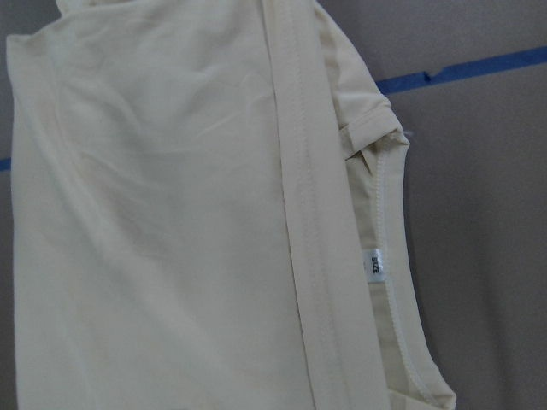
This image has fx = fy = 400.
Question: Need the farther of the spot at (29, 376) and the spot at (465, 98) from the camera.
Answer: spot at (29, 376)

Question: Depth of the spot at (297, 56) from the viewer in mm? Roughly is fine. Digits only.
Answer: 264

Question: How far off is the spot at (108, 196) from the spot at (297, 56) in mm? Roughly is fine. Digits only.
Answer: 163

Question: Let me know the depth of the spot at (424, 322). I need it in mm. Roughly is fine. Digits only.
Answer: 234

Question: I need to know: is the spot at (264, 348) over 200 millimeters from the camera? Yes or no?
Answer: yes

